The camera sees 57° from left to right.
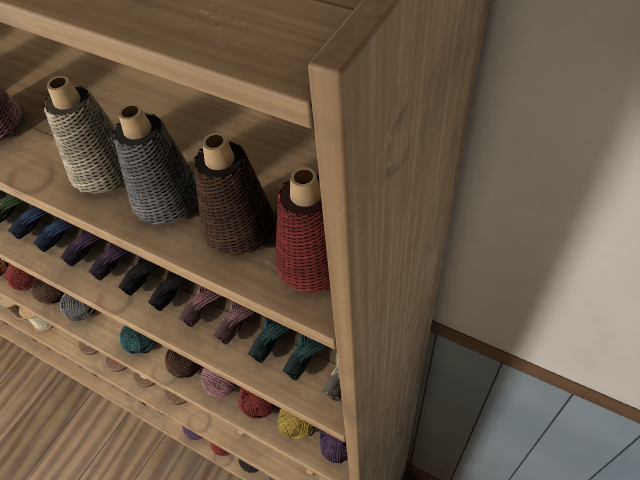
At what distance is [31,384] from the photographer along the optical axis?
2221mm

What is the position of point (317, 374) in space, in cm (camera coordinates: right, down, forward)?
(-0.4, 21.2, 93.6)

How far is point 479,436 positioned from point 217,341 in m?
0.757

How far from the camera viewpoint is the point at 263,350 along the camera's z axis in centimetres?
93.1

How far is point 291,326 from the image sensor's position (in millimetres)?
644

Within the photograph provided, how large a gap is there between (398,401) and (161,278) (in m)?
0.488

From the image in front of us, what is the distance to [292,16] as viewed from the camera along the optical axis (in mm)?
410

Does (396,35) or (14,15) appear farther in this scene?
(14,15)

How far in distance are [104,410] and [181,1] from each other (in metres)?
2.002

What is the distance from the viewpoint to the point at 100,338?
53.64 inches

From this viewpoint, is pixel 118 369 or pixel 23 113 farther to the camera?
pixel 118 369

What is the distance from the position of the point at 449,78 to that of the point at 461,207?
0.309m

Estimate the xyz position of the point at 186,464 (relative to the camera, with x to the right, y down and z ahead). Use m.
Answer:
(-0.452, 0.759, 2.012)

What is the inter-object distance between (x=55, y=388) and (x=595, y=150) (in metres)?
2.119

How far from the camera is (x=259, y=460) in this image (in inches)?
58.77

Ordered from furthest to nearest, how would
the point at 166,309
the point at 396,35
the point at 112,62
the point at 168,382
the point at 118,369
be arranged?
the point at 118,369 → the point at 168,382 → the point at 166,309 → the point at 112,62 → the point at 396,35

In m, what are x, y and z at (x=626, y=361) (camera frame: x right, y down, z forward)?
(0.465, 0.184, 0.903)

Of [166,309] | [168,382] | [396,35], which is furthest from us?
[168,382]

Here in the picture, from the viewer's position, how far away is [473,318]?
40.55 inches

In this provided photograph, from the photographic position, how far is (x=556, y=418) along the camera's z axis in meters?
1.150

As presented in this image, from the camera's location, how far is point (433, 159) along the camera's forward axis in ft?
2.005

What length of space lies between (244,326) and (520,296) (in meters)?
0.446

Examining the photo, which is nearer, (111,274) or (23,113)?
(23,113)
